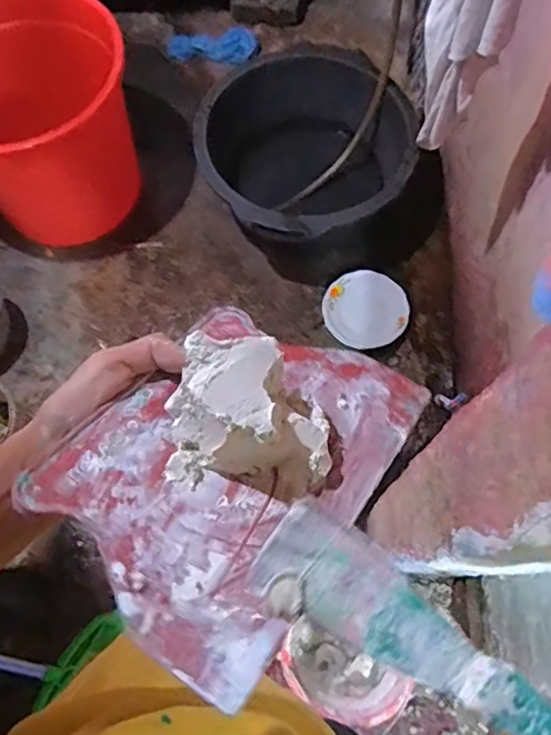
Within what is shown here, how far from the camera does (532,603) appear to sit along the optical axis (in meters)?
0.869

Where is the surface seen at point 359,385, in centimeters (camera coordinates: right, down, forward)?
(5.0, 1.1, 36.9)

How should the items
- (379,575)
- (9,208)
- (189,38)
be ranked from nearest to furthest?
(379,575)
(9,208)
(189,38)

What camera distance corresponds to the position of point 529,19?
105.4 centimetres

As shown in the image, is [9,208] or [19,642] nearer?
[19,642]

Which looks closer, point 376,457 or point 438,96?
point 376,457

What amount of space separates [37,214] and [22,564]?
962mm

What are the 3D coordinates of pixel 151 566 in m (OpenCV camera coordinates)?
(-0.055, 0.089, 0.275)

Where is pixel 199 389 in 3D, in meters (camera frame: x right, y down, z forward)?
(-0.036, 0.010, 0.293)

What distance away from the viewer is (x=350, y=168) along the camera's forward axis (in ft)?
5.649

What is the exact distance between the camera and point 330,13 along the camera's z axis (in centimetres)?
205.4

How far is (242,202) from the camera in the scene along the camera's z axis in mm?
1678

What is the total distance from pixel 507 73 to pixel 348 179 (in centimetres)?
58.0

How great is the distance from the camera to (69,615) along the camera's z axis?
4.196 feet

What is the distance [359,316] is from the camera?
1545 mm

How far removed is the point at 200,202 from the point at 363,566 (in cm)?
157.0

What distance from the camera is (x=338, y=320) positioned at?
5.113 ft

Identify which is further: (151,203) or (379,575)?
(151,203)

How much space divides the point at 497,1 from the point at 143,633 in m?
0.807

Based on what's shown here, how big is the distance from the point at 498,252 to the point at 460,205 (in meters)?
0.347

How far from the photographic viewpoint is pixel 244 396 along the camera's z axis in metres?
0.300

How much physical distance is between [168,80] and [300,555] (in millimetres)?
2121

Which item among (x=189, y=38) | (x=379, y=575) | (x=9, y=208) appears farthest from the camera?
(x=189, y=38)
